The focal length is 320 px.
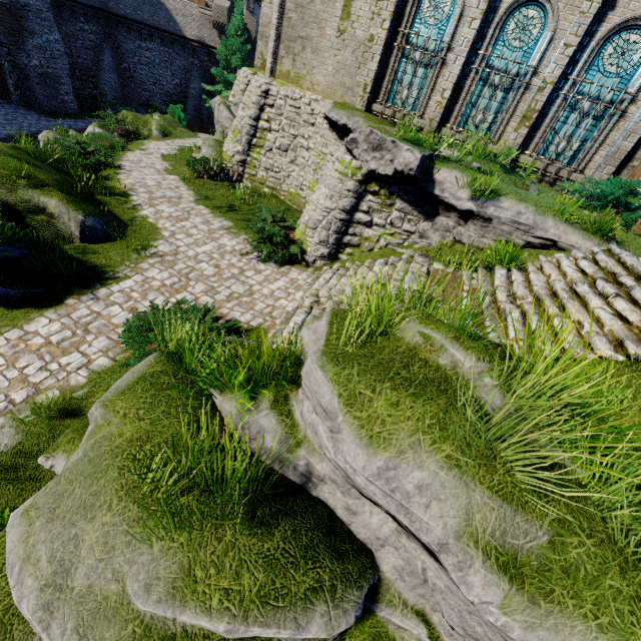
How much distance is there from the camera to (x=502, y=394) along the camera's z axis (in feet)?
9.84

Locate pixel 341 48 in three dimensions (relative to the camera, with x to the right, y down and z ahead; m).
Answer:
(0.82, -10.91, 12.86)

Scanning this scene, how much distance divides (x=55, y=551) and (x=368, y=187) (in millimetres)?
9973

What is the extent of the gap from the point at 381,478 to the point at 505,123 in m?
13.7

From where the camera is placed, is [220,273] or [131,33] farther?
[131,33]

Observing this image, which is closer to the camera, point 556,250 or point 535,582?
point 535,582

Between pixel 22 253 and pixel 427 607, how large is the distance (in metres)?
9.93

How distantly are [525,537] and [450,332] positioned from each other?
75.9 inches

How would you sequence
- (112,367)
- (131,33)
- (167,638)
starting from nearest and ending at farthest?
(167,638)
(112,367)
(131,33)

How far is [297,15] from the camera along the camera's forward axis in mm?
13031

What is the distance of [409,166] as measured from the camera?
8555 mm

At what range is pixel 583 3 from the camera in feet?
31.4

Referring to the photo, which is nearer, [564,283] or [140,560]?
[140,560]

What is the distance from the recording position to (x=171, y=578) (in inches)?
98.5

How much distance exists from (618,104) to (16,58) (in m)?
39.3

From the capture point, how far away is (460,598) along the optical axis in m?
2.64

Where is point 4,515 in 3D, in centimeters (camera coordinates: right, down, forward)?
(-430, 265, 436)

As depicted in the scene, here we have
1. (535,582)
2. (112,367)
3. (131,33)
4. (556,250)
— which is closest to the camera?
(535,582)

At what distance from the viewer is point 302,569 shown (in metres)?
2.66

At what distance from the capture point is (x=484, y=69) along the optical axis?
1104cm

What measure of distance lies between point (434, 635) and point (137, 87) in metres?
45.4

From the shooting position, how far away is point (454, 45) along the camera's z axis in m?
11.3

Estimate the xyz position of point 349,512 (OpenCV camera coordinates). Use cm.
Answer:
(29, 196, 327)
